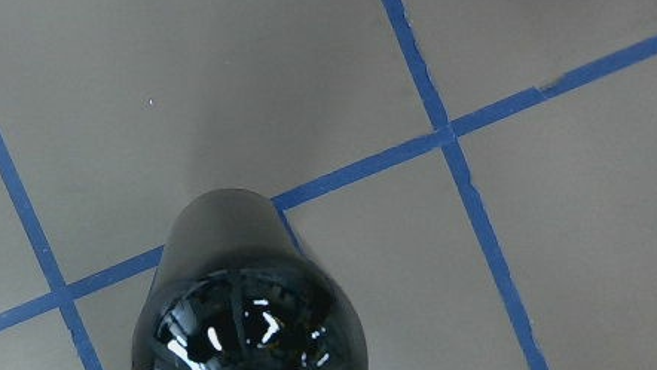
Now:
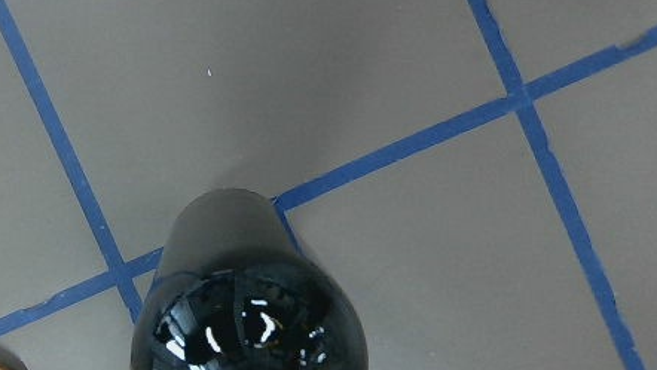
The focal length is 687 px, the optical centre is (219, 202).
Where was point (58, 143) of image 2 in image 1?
[3, 167]
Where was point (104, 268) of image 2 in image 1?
[47, 289]
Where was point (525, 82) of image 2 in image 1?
[450, 119]
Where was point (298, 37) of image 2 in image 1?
[237, 71]
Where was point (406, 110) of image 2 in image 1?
[339, 144]
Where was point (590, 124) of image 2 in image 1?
[511, 160]
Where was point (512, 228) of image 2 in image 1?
[436, 257]
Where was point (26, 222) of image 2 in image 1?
out of view
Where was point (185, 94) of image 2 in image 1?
[127, 122]
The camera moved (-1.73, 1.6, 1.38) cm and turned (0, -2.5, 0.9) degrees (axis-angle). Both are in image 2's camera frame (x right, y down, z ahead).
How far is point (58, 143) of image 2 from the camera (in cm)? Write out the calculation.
Match in image 1: (3, 167)
Lens distortion: small
Without the rotation = (3, 167) rotated by (0, 2.5, -0.9) degrees = (35, 171)
Parallax in y = 171 − 143 = 28 px
Pixels from centre = 171 − 202 = -31 px
Depth = (focal length × move down − pixels from centre × move ahead) ÷ parallax = (687 × 1.6 − (-31) × 1.38) ÷ 28 = (1099.2 − (-42.78)) ÷ 28 = 1141.98 ÷ 28 = 40.8 cm
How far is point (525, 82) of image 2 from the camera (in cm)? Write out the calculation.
Match in image 1: (450, 119)
Lens distortion: small
Without the rotation = (450, 119) rotated by (0, 2.5, -0.9) degrees = (483, 114)
Parallax in x = 483 − 525 = -42 px
Pixels from centre = 483 − 219 = 264 px
Depth = (focal length × move right − pixels from centre × move ahead) ÷ parallax = (687 × (-1.73) − 264 × 1.38) ÷ (-42) = (-1188.51 − 364.32) ÷ (-42) = -1552.83 ÷ (-42) = 37.0 cm
